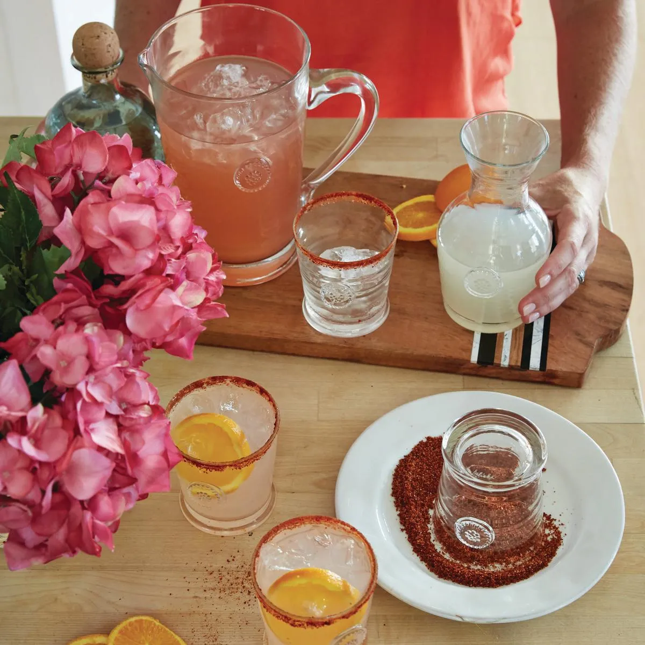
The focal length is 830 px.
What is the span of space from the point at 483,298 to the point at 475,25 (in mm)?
660

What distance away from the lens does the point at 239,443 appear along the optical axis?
84 cm

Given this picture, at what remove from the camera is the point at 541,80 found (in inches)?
114

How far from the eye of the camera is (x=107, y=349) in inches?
21.7

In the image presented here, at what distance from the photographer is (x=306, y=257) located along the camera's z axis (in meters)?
1.01

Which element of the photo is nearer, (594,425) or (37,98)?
(594,425)

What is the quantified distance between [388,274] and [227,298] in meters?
0.23

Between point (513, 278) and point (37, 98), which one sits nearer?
point (513, 278)

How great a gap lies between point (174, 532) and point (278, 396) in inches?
8.5

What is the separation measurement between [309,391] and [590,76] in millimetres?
736

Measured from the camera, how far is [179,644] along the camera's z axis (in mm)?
771

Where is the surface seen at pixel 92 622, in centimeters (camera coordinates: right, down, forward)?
(-22, 29, 80)

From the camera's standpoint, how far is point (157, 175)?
25.8 inches

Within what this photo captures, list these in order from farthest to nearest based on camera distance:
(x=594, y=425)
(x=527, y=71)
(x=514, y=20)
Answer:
1. (x=527, y=71)
2. (x=514, y=20)
3. (x=594, y=425)

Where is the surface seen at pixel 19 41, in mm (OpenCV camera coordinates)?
(-840, -780, 2314)

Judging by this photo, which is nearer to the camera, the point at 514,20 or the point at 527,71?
the point at 514,20

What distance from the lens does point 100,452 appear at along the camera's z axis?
21.1 inches

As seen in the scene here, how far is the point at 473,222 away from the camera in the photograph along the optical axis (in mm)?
1017

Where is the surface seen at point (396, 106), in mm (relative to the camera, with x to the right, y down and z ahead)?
(139, -406, 1568)

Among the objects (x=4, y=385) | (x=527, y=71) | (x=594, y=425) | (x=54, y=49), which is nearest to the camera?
(x=4, y=385)

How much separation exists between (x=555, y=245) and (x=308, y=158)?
1.43 ft

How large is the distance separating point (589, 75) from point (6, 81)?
1.70 metres

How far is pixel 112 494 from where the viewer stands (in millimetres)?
557
